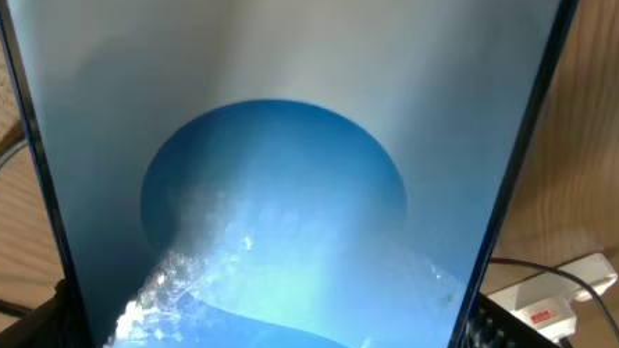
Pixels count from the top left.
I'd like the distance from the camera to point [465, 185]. ~3.0 inches
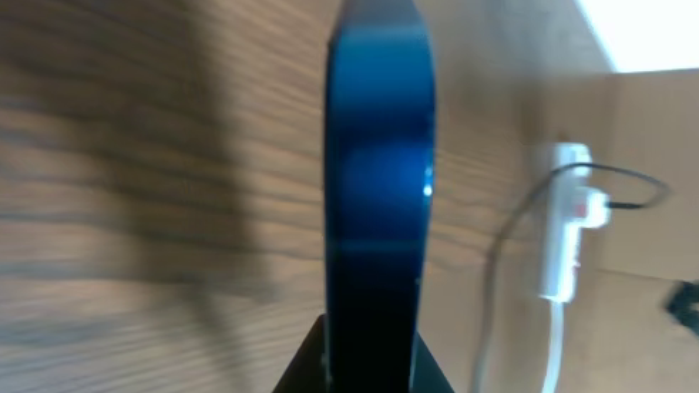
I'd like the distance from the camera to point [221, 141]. ~7.3 inches
